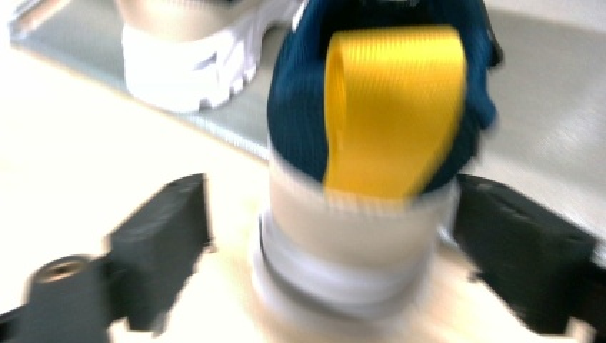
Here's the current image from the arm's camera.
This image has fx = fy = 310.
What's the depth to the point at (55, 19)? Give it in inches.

10.4 inches.

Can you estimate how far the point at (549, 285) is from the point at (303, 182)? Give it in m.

0.064 metres.

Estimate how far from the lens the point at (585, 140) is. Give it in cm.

18.2 centimetres.

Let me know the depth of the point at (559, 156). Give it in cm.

17.8 centimetres.

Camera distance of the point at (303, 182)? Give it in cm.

9.7 centimetres.

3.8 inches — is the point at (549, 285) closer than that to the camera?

Yes.

